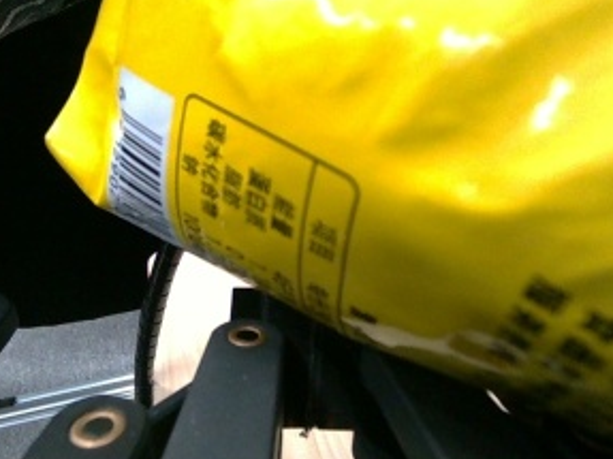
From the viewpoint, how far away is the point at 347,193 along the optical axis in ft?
0.235

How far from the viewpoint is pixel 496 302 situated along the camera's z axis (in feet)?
0.226

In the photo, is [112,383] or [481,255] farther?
[112,383]

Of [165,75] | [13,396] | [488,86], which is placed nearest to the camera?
[488,86]

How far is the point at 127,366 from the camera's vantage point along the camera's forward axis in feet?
3.931

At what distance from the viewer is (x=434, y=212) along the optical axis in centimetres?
6.7

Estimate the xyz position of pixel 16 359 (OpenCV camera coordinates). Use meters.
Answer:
(-0.828, 0.374, 1.236)

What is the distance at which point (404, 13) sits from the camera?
2.56 inches

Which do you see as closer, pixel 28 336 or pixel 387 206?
pixel 387 206

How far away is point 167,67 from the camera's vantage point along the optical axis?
0.242 ft

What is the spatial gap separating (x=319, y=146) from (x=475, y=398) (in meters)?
0.041

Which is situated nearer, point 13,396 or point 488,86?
point 488,86

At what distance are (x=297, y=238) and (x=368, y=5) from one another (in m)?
0.036

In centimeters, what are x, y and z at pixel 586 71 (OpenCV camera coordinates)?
(3.2, -1.8, 5.7)

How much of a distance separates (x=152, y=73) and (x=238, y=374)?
51 mm

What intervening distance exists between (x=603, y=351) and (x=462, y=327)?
0.056ft

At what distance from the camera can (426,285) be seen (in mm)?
72

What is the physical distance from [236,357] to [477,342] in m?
0.035

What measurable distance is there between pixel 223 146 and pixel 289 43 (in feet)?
0.061

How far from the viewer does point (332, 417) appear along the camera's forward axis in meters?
0.081

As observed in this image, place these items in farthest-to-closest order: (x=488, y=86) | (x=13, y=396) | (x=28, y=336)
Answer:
1. (x=28, y=336)
2. (x=13, y=396)
3. (x=488, y=86)

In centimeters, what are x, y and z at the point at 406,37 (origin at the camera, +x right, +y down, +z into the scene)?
(1.3, -2.6, 6.5)

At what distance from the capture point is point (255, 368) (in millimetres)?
67
